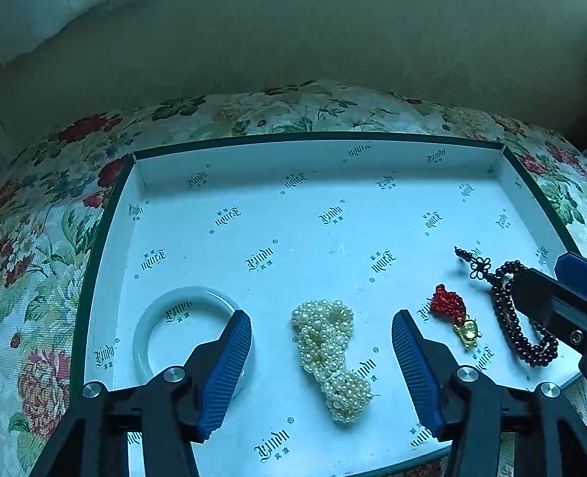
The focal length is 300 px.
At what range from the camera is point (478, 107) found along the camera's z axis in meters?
0.435

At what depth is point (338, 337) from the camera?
0.480 ft

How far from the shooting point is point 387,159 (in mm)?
228

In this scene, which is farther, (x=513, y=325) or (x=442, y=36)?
(x=442, y=36)

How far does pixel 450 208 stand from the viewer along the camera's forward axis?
0.701 feet

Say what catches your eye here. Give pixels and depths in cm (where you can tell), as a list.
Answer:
- pearl strand (330, 356)
- floral cloth (9, 279)
- white bangle (145, 330)
- shallow white tray (120, 269): 17.1 cm

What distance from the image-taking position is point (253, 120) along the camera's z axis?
0.954ft

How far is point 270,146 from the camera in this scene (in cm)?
21.1

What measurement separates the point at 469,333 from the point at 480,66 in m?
0.473

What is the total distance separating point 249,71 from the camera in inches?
14.91

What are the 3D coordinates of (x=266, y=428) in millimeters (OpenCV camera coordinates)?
(-16, 93, 125)

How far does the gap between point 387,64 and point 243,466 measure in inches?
19.46

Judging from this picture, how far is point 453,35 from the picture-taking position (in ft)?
1.106

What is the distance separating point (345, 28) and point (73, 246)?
41.5 centimetres

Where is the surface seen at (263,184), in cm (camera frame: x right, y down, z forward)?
(-2.3, -4.1, 22.3)

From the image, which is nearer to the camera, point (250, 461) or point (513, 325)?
point (250, 461)

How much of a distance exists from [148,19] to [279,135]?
30.8 cm

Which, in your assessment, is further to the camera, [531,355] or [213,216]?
[213,216]
